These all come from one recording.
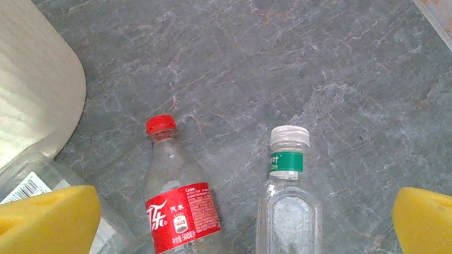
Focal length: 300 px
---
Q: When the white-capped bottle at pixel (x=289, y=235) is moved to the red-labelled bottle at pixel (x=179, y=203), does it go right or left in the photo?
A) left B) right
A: A)
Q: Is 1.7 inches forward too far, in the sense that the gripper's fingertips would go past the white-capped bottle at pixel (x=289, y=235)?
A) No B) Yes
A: A)
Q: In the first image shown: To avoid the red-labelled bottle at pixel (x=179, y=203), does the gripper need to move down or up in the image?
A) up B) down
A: A)
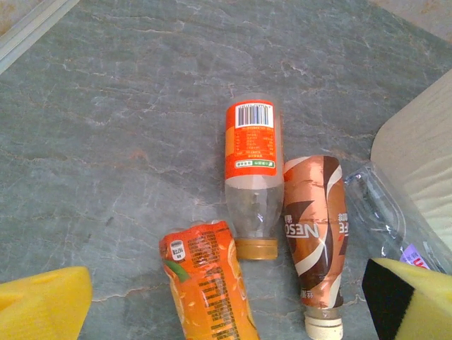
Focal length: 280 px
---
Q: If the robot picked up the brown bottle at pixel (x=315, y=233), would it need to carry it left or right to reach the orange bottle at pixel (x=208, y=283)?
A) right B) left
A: B)
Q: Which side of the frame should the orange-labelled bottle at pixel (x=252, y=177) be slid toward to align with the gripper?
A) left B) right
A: A)
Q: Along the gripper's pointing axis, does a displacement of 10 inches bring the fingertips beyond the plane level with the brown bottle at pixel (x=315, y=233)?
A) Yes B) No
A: A)
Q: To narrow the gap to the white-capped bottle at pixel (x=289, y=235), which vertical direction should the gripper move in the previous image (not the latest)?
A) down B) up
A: A)
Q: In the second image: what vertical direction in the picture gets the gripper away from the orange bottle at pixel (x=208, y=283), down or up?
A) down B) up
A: B)
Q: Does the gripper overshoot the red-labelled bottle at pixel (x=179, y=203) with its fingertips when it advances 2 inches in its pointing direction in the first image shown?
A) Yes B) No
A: B)
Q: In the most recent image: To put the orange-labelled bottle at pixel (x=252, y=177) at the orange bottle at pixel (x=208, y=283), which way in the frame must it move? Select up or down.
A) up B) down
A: B)
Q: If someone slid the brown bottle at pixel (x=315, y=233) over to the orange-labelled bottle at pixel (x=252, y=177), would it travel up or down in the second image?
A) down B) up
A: B)
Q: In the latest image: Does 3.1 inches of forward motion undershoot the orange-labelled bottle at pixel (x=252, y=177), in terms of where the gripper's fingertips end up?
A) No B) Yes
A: B)
